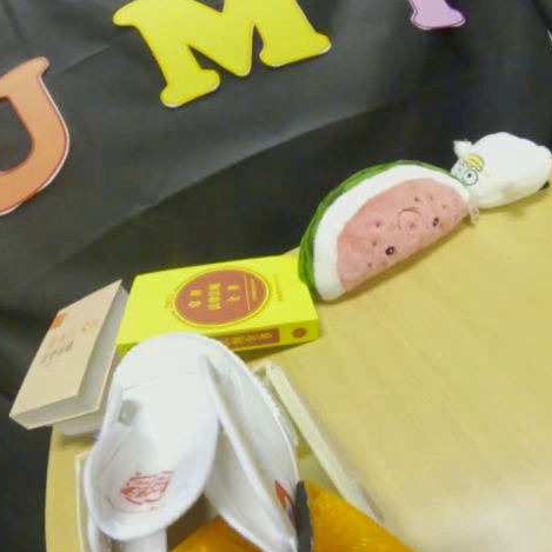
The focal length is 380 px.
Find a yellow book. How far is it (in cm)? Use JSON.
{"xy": [235, 301], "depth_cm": 49.8}
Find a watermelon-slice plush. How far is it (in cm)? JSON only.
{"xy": [398, 205], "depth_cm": 48.5}
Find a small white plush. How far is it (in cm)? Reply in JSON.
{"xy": [503, 170], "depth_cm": 50.0}
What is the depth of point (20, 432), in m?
0.696
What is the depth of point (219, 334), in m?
0.459
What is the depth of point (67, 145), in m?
0.523
